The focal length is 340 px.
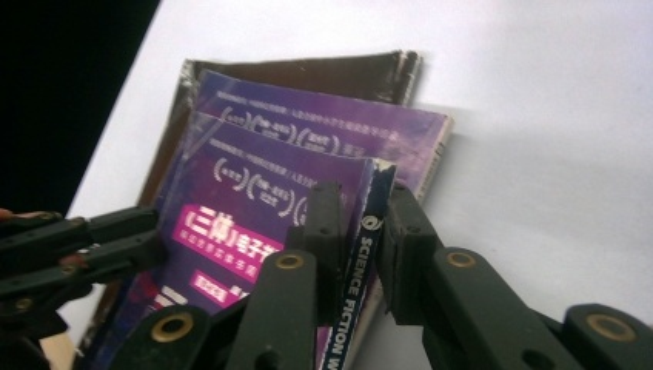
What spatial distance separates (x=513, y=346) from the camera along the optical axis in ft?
0.154

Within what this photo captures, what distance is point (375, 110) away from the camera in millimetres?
157

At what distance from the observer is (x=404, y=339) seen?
134mm

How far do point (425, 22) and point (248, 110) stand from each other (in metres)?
0.115

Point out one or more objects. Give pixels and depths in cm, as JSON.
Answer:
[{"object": "top purple book", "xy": [254, 208], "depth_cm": 18.0}]

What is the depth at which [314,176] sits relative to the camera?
16.3cm

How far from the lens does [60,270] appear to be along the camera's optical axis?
0.180 metres

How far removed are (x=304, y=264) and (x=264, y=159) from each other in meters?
0.126

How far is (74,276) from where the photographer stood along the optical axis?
0.587ft

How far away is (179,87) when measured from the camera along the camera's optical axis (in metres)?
0.284

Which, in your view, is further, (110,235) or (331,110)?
(110,235)

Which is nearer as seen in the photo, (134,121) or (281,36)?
(281,36)

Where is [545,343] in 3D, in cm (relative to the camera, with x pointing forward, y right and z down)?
(4.8, 3.2, 2.3)

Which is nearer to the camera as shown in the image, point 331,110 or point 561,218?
point 561,218

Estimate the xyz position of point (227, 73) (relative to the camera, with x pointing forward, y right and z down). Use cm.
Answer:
(26.2, -7.8, -8.8)

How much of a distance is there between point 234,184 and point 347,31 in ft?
0.379

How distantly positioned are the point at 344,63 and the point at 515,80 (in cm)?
9.1

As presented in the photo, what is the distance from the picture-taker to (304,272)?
6.6 cm
